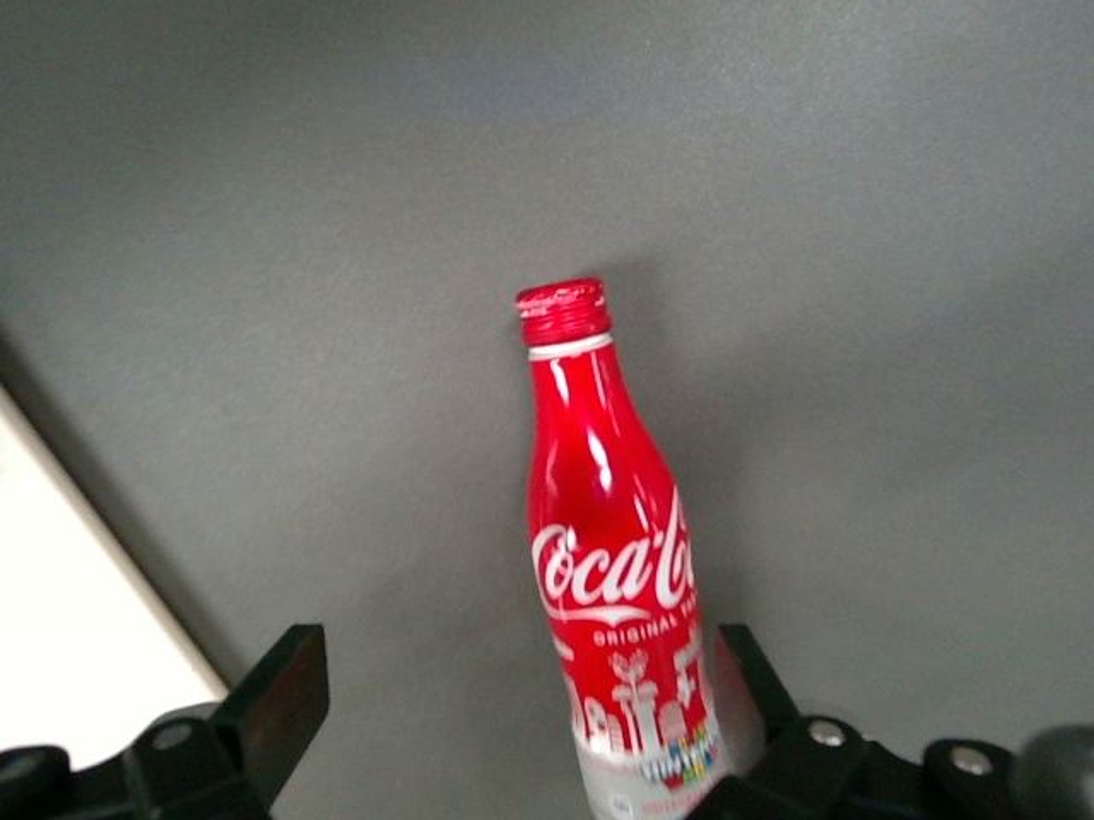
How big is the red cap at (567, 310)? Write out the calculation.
Real size ≈ 2.5 cm
Edge pixels: (521, 320), (605, 302)
Apparent size = sqrt((605 - 521)^2 + (320 - 302)^2) = 86 px
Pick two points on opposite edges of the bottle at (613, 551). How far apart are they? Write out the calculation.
Real size ≈ 4.8 cm
Edge pixels: (533, 565), (688, 538)
Apparent size = sqrt((688 - 533)^2 + (565 - 538)^2) = 157 px
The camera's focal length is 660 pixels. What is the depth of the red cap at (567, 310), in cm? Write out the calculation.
Distance from the camera = focal length * real size / apparent size = 660 * 2.5 / 86 = 19.2 cm
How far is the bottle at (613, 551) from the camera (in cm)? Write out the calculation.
Distance from the camera = focal length * real size / apparent size = 660 * 4.8 / 157 = 20.2 cm
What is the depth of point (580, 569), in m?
0.193
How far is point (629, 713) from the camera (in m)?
0.202
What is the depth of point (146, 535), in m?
0.264
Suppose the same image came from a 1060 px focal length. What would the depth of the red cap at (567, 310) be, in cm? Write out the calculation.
Distance from the camera = focal length * real size / apparent size = 1060 * 2.5 / 86 = 30.8 cm
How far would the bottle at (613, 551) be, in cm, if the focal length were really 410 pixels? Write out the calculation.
Distance from the camera = focal length * real size / apparent size = 410 * 4.8 / 157 = 12.5 cm
